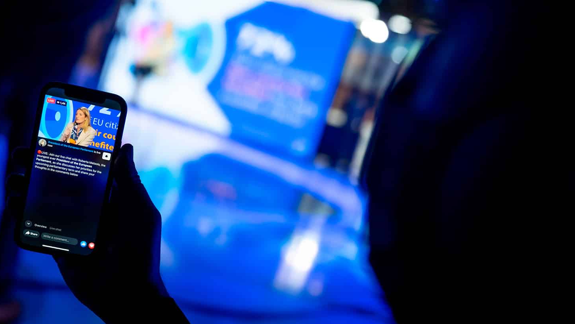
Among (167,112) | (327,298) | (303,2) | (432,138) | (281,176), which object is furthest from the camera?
(303,2)

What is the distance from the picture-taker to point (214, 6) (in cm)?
302

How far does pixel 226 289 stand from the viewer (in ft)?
3.66

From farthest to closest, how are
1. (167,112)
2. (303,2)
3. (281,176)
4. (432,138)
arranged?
1. (303,2)
2. (281,176)
3. (167,112)
4. (432,138)

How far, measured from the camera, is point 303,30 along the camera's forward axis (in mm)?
3505

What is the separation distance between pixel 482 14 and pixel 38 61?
347 mm

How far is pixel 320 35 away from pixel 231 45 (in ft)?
2.09

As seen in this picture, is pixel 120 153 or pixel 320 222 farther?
pixel 320 222

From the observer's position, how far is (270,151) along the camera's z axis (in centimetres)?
353

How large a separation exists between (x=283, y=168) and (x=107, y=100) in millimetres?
2975

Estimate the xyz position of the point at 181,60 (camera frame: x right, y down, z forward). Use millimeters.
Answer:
(-552, -523, 2649)

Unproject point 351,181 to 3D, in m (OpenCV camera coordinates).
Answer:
(0.40, 0.12, 3.22)

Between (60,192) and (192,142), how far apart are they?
1.81 meters

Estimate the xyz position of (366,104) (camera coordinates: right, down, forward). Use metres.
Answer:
(0.57, -0.41, 3.70)

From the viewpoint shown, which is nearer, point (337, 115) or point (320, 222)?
point (320, 222)

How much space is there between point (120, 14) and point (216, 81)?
100 inches

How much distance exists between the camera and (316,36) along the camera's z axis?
11.6 ft

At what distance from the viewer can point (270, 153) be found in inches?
139

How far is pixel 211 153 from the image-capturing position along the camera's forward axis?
97.6 inches

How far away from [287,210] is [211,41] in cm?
127

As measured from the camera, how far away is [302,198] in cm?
265

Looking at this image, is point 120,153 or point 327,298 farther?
point 327,298

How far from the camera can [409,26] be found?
0.92 m
